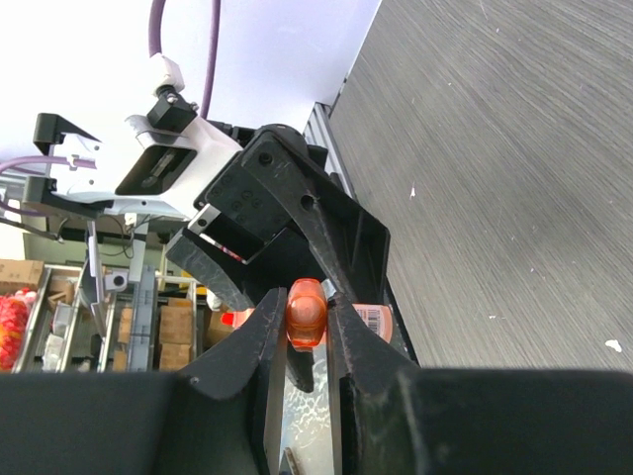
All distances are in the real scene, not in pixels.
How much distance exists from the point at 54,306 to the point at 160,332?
0.999 m

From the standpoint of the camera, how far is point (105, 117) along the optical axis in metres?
0.803

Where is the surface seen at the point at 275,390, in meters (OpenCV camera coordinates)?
(-0.009, 0.032, 0.089)

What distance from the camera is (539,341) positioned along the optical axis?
0.331 metres

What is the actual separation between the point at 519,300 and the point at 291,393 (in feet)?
1.757

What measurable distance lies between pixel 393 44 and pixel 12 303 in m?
4.251

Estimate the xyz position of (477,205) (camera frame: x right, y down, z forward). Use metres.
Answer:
(0.155, -0.031, 0.414)

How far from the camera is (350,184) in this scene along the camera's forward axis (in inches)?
26.68

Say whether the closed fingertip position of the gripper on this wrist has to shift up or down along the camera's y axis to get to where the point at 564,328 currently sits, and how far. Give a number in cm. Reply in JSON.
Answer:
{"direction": "down", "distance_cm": 4.7}

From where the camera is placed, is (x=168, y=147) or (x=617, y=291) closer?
(x=168, y=147)

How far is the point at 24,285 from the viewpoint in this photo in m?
3.932

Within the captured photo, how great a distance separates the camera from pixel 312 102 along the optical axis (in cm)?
86.5

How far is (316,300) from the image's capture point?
12.5cm

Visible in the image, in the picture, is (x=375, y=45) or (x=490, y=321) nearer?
(x=490, y=321)

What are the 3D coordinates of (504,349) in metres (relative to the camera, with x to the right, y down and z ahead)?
(0.159, 0.095, 0.360)

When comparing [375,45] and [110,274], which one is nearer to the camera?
[375,45]

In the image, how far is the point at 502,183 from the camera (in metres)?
0.388

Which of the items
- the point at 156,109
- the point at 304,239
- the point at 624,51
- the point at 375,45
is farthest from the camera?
the point at 375,45

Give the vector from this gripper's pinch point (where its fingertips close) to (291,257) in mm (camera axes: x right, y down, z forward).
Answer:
(-13, -7, 129)

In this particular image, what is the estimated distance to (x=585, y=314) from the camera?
0.301 m

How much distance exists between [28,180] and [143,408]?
0.472 metres

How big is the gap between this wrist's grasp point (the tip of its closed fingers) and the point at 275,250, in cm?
12.8

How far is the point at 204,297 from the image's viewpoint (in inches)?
184.16

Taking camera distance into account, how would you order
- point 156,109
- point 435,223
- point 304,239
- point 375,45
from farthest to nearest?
point 375,45 → point 435,223 → point 304,239 → point 156,109

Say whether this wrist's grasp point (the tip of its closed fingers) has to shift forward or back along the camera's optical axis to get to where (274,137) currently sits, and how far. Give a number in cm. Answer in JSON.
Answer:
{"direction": "forward", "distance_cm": 8.5}

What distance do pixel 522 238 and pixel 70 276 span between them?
457.7cm

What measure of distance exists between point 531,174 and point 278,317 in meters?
0.321
